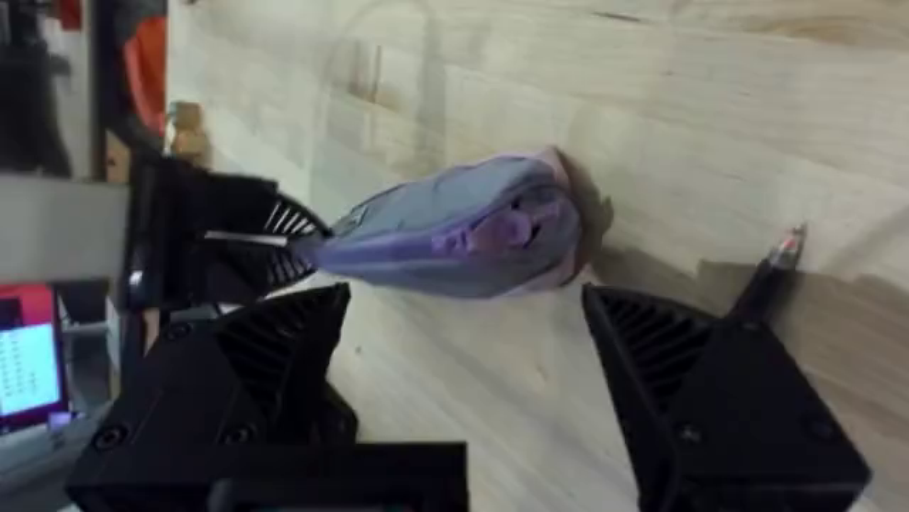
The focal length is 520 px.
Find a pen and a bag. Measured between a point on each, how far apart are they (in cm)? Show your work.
Pen: pixel (776, 263), depth ~ 22.5 cm
Bag: pixel (455, 233), depth ~ 24.9 cm
Difference in the image plane ~ 14.0 cm
Depth difference = 24.9 - 22.5 = 2.4 cm
Distance = sqrt(difference in the image plane**2 + depth difference**2) = sqrt(14.0**2 + 2.4**2) = 14.2 cm
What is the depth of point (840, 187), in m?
0.21
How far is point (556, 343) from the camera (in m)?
0.32
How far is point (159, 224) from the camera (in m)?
0.32
